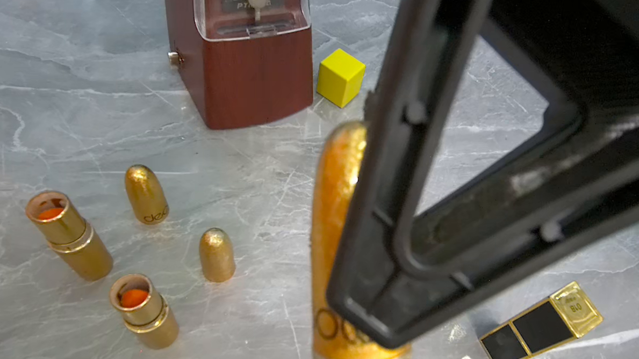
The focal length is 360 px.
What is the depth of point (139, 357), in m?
0.20
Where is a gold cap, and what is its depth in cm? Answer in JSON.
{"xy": [148, 200], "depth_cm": 21.7}
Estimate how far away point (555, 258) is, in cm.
5.4
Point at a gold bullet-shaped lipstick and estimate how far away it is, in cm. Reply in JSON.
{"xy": [72, 239], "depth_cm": 17.6}
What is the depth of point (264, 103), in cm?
28.1
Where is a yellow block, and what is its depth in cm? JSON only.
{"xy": [341, 71], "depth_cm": 30.6}
